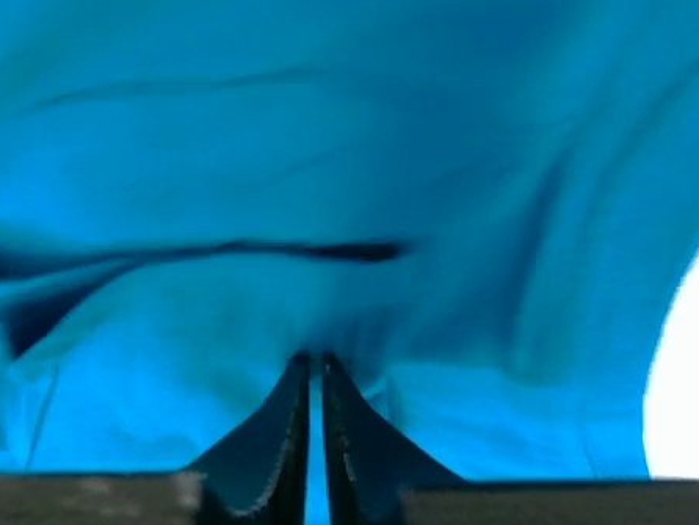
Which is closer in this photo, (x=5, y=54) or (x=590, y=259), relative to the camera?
(x=5, y=54)

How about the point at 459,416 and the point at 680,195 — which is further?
the point at 459,416

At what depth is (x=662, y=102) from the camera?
0.105 meters

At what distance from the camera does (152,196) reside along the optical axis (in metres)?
0.118

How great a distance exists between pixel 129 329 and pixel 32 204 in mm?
35

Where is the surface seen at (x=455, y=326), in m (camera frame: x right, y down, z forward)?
(0.023, 0.014, 0.137)

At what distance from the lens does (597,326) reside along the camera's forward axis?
135 millimetres

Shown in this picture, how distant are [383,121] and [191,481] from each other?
85 mm

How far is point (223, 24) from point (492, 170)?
2.10 inches

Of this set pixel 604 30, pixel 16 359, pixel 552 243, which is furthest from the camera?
pixel 16 359

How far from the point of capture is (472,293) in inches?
5.18

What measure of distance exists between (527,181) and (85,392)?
0.373ft

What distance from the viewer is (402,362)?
0.144 metres

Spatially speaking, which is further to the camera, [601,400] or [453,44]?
[601,400]

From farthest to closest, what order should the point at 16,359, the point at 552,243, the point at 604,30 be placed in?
the point at 16,359 → the point at 552,243 → the point at 604,30

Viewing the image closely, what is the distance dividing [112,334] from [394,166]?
75 mm

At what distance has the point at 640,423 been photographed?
0.156 m

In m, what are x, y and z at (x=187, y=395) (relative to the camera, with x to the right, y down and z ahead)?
(-0.040, 0.033, 0.149)

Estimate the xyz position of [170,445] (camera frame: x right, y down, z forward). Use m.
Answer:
(-0.047, 0.048, 0.159)

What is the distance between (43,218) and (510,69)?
9.2cm

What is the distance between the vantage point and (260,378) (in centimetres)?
14.6

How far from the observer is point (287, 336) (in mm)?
139

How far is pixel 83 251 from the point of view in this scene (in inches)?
4.91
